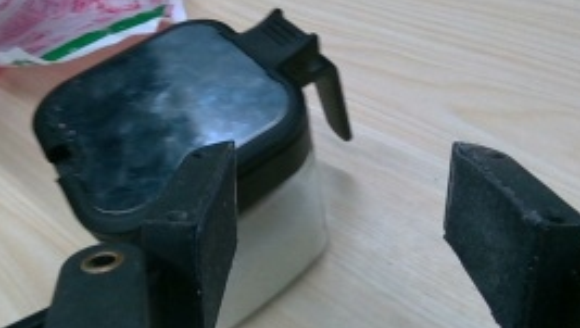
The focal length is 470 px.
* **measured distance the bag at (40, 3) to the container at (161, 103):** 23.2 cm
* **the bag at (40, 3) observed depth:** 31.8 cm
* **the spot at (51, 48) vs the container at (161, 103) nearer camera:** The container at (161, 103)
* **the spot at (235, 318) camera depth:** 18.1 cm
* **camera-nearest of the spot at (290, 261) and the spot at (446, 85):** The spot at (290, 261)
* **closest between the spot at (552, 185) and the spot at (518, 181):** The spot at (518, 181)
